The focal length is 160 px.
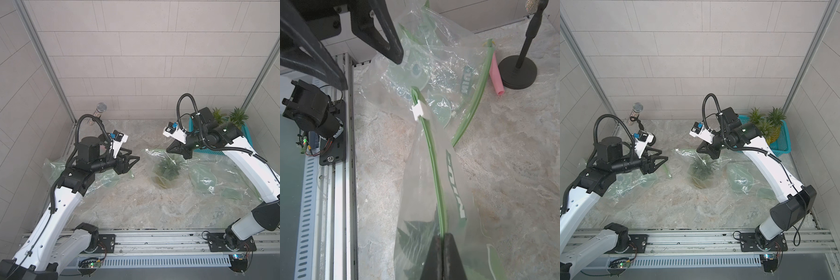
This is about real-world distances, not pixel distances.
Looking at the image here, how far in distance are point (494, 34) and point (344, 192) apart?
0.683 m

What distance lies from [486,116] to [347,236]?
1.506 ft

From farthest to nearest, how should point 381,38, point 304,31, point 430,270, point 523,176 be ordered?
1. point 523,176
2. point 381,38
3. point 304,31
4. point 430,270

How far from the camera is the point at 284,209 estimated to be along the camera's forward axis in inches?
18.69

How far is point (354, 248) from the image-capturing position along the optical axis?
397 mm

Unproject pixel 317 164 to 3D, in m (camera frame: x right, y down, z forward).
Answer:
(-0.284, 0.066, 0.506)

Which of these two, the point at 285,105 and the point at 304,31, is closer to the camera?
the point at 304,31

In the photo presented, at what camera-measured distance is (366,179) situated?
0.459 m

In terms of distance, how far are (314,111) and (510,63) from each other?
556mm

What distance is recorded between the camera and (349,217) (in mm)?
423

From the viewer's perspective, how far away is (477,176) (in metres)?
0.392

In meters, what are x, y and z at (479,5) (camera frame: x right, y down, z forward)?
(0.223, -0.458, 0.600)

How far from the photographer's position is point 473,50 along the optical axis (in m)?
0.387

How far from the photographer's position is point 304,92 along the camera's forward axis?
42.0 centimetres

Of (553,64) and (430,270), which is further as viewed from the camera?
(553,64)

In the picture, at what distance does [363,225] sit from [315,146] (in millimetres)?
269

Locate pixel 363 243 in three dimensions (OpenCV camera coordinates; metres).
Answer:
(-0.128, 0.224, 0.392)

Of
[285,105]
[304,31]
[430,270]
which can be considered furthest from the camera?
[285,105]

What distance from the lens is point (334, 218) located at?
43.4 centimetres

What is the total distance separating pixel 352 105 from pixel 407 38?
267 millimetres

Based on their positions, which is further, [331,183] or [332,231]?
[331,183]

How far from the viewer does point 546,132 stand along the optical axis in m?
0.396
